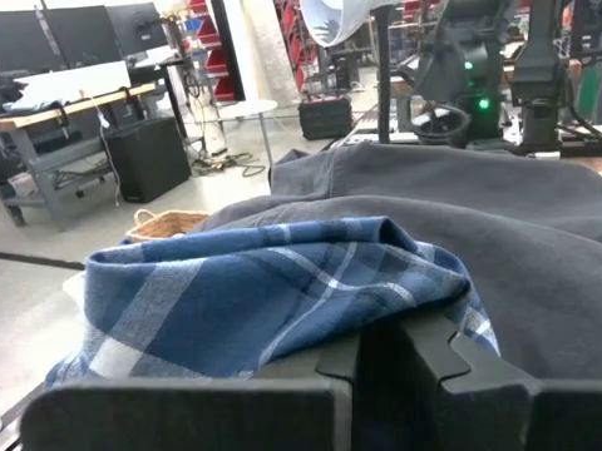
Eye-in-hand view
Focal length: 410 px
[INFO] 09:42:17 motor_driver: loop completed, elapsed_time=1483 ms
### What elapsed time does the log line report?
The log line reports an elapsed time of 1483 ms.

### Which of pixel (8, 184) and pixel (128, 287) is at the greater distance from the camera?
pixel (8, 184)

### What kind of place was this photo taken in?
It looks like an indoor workshop or lab with workbenches and equipment.

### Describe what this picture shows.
A gripper is at a blue and white plaid cloth beside a larger dark grey cloth, with workbenches, red bins and robotic equipment in the background.

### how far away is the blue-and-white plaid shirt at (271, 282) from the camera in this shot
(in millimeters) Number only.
87

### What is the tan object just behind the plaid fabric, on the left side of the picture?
It looks like a woven basket with a handle.

